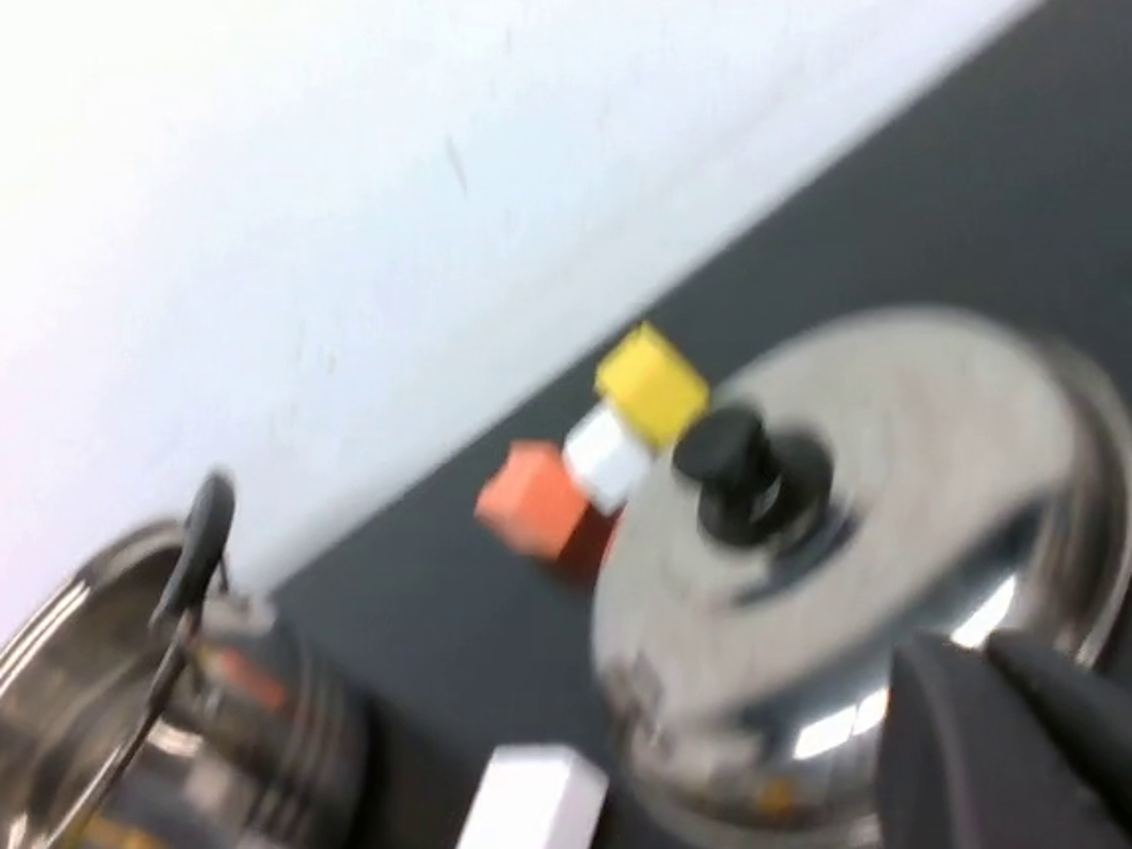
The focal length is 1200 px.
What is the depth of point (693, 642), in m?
0.418
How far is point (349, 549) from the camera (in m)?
0.743
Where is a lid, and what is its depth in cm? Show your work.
Location: (857, 553)
Edges: (620, 759), (1097, 367)
Apparent span = sqrt((1097 - 620)**2 + (759 - 367)**2) = 617 px
True span ~ 22.2 cm
Depth = focal length * true span / apparent span = 1200 * 22.2 / 617 = 43.2 cm
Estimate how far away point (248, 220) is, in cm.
67.2
